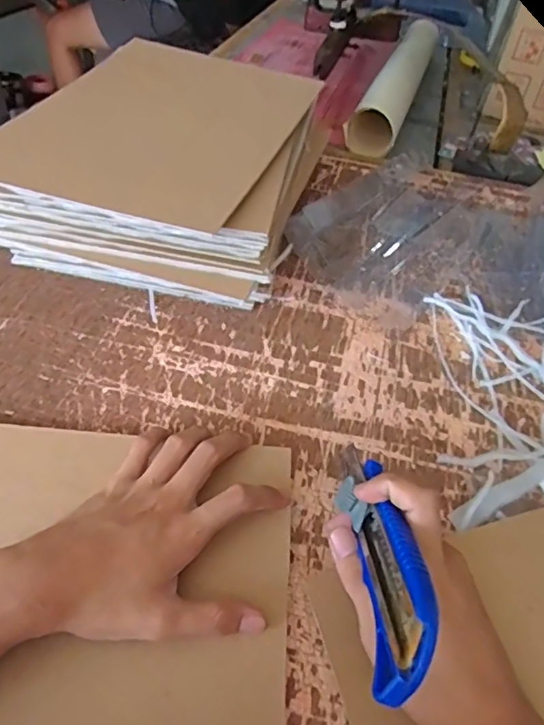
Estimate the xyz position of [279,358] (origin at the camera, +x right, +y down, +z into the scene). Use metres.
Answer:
(0.007, -0.004, 0.469)

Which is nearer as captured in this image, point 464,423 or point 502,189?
point 464,423

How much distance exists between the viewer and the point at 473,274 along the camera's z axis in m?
0.577

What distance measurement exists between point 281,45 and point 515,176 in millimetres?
603

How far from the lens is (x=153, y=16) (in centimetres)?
207.0

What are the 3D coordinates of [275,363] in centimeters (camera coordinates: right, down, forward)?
(0.3, 0.1, 46.4)

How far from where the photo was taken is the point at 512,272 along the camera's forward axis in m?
0.576

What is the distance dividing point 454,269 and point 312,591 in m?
0.380

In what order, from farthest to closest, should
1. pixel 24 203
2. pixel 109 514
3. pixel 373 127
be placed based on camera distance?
1. pixel 373 127
2. pixel 24 203
3. pixel 109 514

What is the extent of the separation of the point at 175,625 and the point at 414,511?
146 mm

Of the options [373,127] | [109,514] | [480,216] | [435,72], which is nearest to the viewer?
[109,514]

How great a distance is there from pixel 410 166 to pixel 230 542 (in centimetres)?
56.1

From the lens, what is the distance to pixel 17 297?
1.599 ft

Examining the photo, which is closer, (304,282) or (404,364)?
(404,364)

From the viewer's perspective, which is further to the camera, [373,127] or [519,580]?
[373,127]

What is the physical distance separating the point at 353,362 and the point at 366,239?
184mm

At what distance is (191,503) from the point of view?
13.49 inches

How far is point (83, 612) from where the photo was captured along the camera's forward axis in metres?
0.292

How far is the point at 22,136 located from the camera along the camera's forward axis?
49.5 cm

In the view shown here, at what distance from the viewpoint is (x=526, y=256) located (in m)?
0.593

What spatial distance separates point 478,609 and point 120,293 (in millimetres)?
386

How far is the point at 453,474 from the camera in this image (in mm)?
406

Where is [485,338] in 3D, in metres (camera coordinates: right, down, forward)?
(0.193, -0.022, 0.489)
